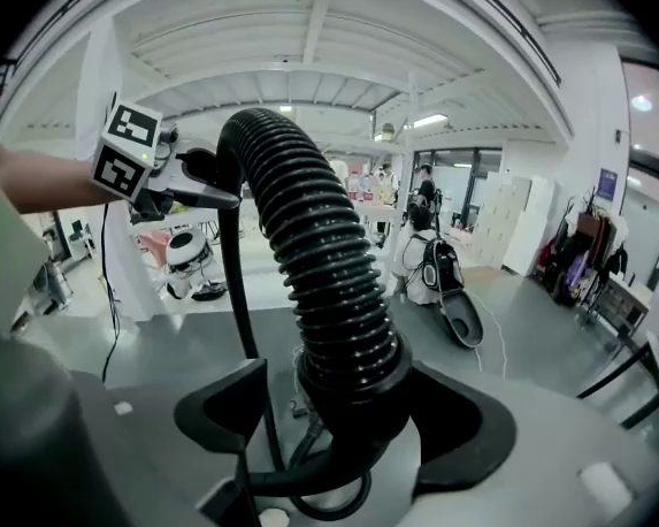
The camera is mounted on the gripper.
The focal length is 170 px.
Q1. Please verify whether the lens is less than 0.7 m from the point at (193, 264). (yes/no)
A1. No

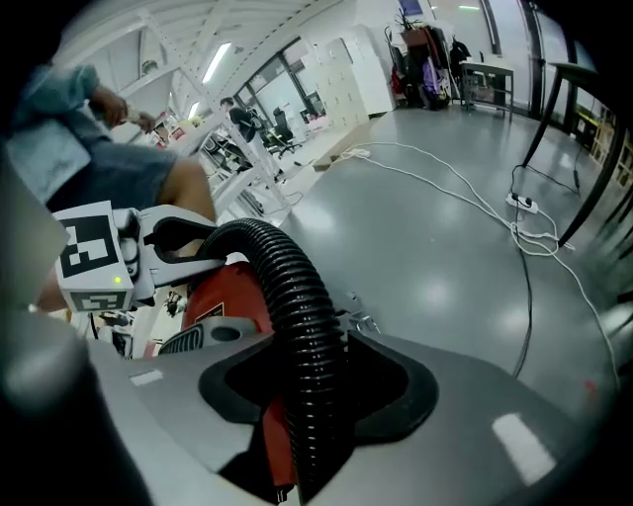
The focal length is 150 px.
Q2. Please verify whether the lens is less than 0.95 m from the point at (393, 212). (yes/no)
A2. Yes

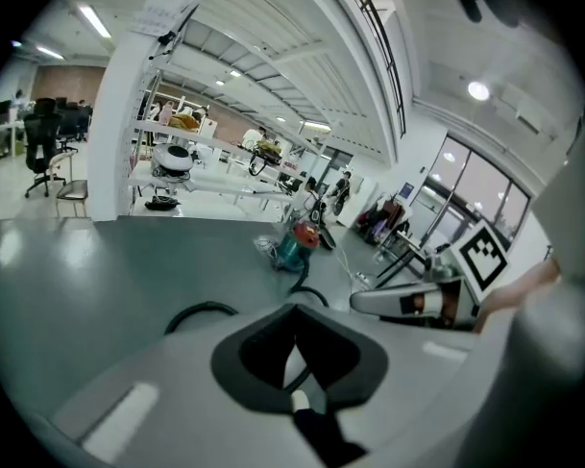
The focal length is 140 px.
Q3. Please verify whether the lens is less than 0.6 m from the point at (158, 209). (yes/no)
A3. No

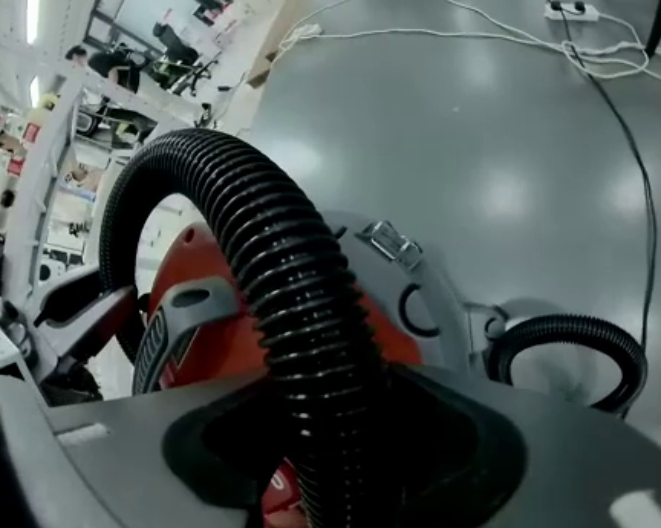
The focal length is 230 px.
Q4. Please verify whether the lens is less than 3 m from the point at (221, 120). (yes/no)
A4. Yes

